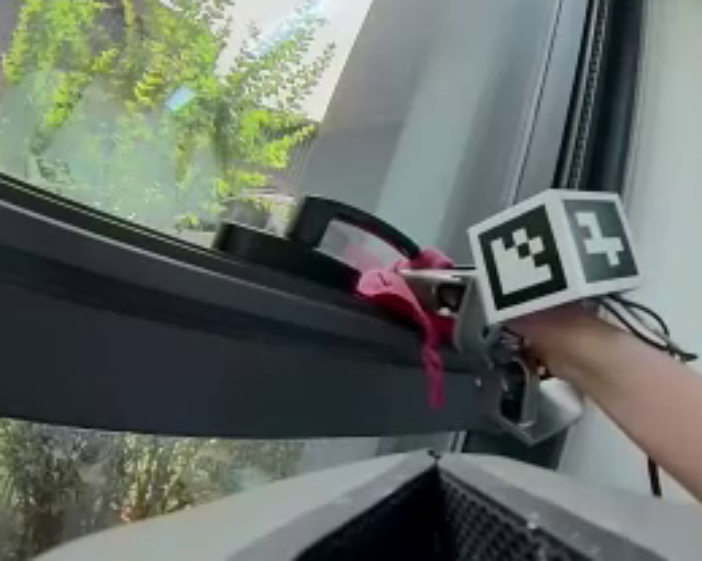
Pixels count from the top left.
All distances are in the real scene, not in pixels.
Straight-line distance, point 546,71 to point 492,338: 0.502 metres.
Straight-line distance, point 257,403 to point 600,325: 0.213 metres.
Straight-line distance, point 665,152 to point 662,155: 0.005 metres.
